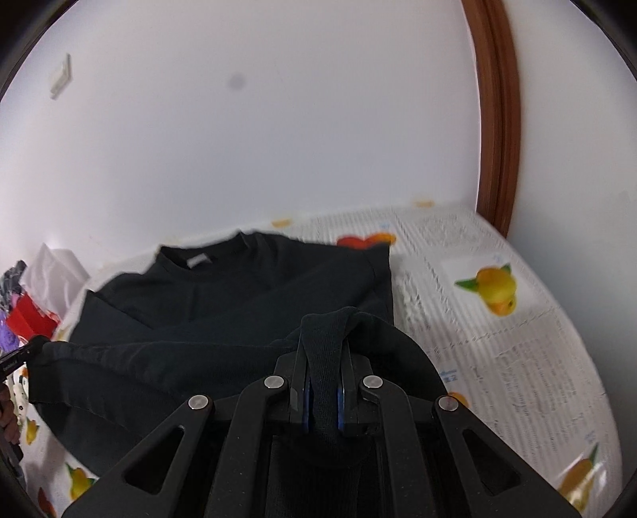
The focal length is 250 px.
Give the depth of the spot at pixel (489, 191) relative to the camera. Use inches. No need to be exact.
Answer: The depth is 13in.
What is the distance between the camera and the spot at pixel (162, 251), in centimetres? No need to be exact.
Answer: The spot at pixel (162, 251) sits about 35cm away.
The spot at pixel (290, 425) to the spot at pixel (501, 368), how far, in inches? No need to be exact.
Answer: Around 8in.
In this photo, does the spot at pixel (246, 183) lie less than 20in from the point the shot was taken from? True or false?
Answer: true
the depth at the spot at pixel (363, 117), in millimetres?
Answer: Estimated at 307mm.
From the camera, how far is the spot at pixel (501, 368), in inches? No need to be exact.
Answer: 6in or so.
